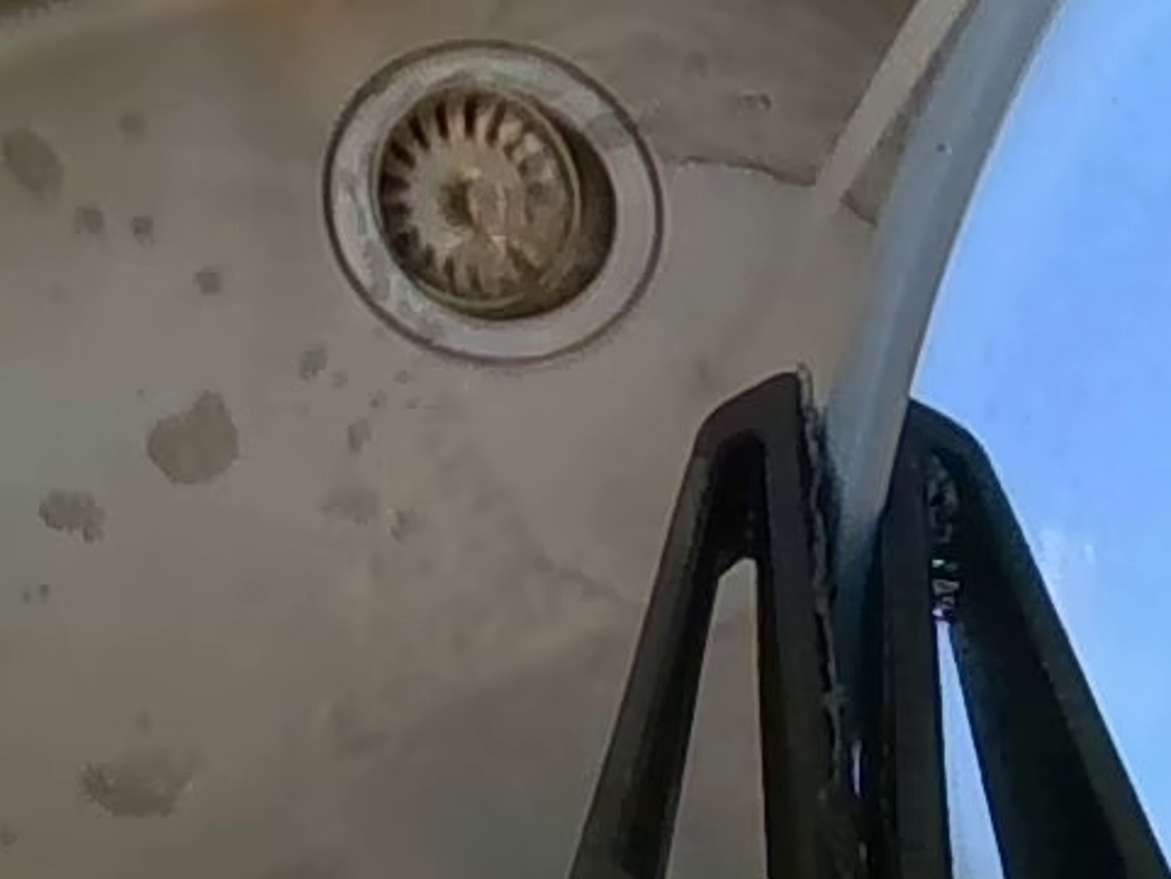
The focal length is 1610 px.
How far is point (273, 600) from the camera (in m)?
0.514
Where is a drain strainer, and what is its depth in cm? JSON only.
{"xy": [492, 186], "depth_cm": 57.1}
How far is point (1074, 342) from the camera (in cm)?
15.4
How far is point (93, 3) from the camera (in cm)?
54.1
